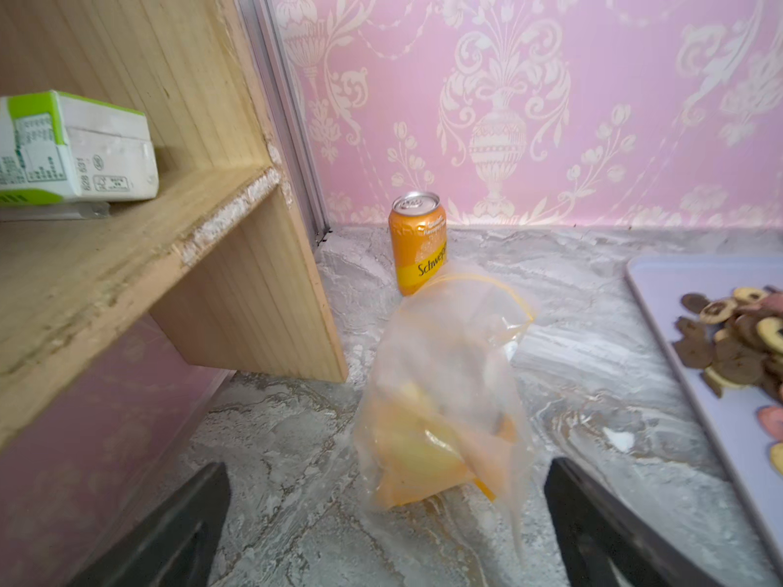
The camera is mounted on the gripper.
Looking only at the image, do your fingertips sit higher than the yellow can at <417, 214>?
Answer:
No
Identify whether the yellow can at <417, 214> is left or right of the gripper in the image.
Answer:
Right
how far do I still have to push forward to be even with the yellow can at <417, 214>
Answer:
27.9 centimeters
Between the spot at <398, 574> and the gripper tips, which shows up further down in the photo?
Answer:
The spot at <398, 574>
